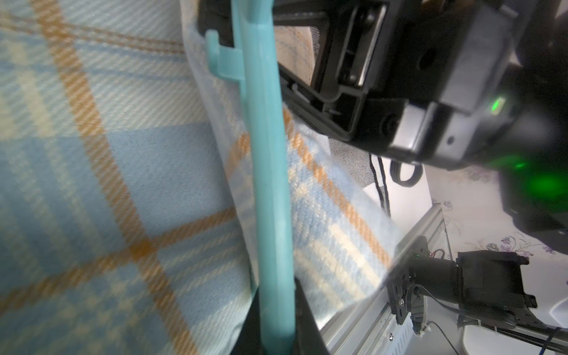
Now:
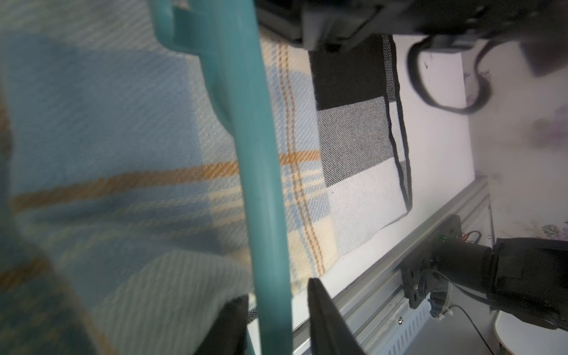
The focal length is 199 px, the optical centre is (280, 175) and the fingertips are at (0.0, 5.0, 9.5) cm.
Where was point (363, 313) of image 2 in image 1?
[360, 330]
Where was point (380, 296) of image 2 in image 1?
[372, 313]
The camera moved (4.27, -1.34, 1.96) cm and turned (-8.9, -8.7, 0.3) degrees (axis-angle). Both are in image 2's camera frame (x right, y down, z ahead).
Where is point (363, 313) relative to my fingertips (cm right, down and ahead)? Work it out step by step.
Match in image 1: (360, 330)
Lens distortion: small
With the camera's turn undone = (360, 330) rotated by (8.9, 8.7, -0.3) degrees = (388, 294)
Shift in x = 388 - 363 = 25 px
Pixels from centre = 388 - 280 = 108 px
Depth = (focal length · move right - pixels from centre · move ahead) / shift = (199 · 4.27 - 108 · 1.96) / 25 = (849.73 - 211.68) / 25 = 638.05 / 25 = 25.5 cm
Right of the camera ≈ 10.7 cm
Down from the camera ≈ 16.6 cm
From the fingertips = (right, down, depth) - fingertips = (10.7, 16.6, 25.5) - (0.0, 5.0, 9.5) = (10.7, 11.6, 16.0) cm
Is that point where the fingertips would close? no
